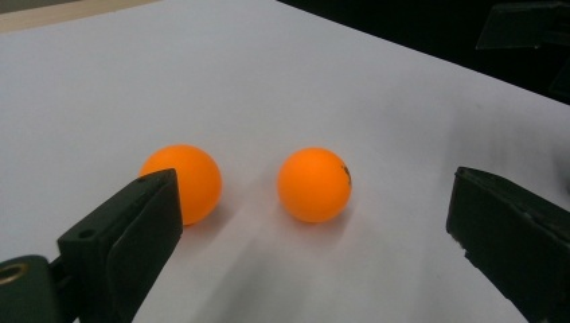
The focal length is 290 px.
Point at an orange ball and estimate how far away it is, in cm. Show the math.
Pixel: (183, 158)
Endpoints: (161, 150), (213, 208)
Span in the image = √((213 - 161)² + (208 - 150)²) = 78 px
Physical span ≈ 3.7 cm
Distance = focal length · physical span / span in the image = 290 · 3.7 / 78 = 13.8 cm
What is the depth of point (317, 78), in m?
0.281
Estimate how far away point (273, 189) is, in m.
0.179
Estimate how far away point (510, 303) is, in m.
0.148
